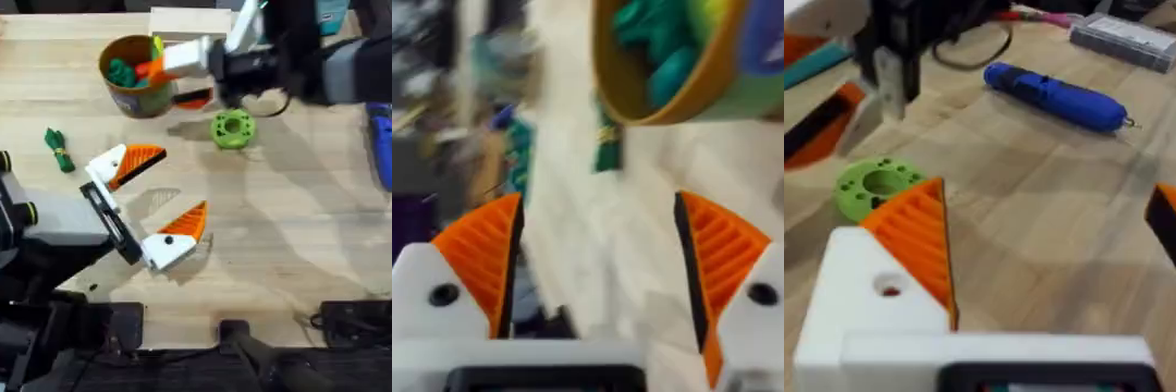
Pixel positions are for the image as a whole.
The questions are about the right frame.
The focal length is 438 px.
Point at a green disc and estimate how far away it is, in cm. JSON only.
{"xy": [880, 185], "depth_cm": 43.7}
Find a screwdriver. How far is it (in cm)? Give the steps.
Pixel: (1053, 93)
Endpoints: (984, 74), (1138, 125)
Span in pixels = √((1138 − 984)² + (125 − 74)²) = 162 px
Real span ≈ 22.5 cm
Depth = focal length × real span ÷ span in pixels = 438 × 22.5 ÷ 162 = 60.8 cm
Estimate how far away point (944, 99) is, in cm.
60.9
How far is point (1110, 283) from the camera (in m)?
0.375
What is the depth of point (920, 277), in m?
0.115
